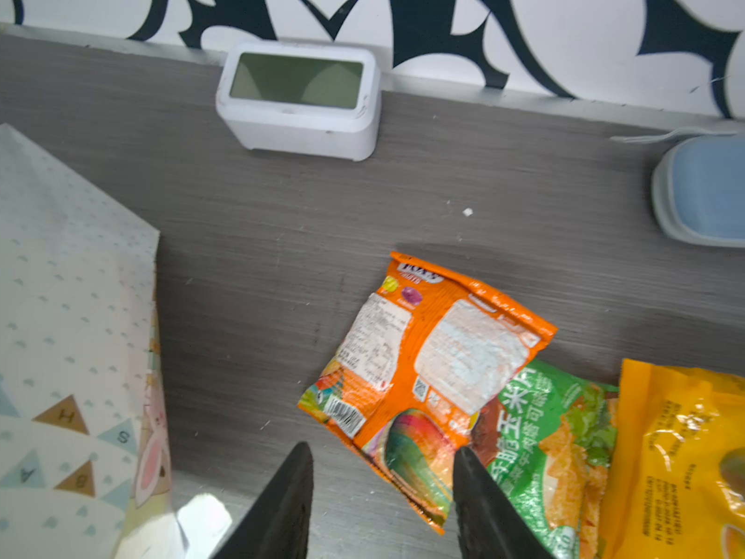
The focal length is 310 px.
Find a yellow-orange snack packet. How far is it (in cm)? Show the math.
Location: (442, 338)
Edge pixels: (371, 465), (484, 284)
Span in the image = √((484 − 371)² + (465 − 284)²) = 213 px
Actual span ≈ 14.4 cm
Depth = focal length × actual span / span in the image = 310 × 14.4 / 213 = 21.0 cm
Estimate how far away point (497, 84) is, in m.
0.327
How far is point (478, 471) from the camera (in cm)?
7.8
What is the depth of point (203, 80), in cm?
32.7
